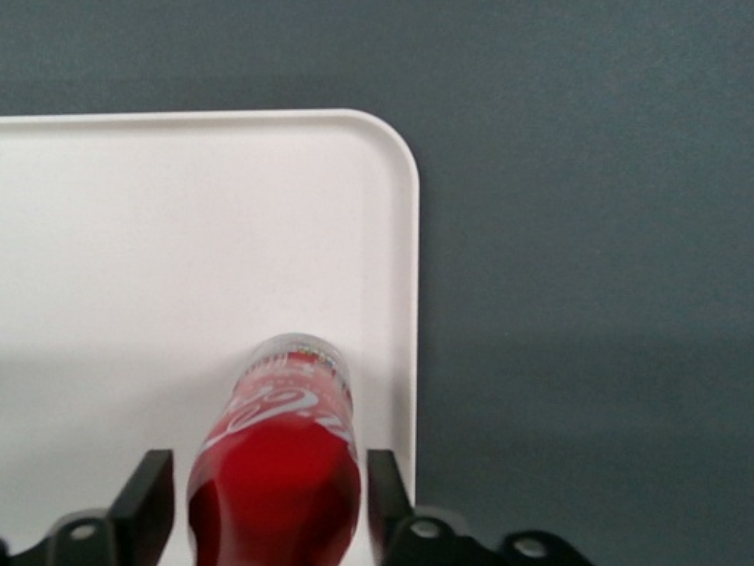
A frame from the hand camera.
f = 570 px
fingertips → the coke bottle seen at <270, 479> (millimeters)	8
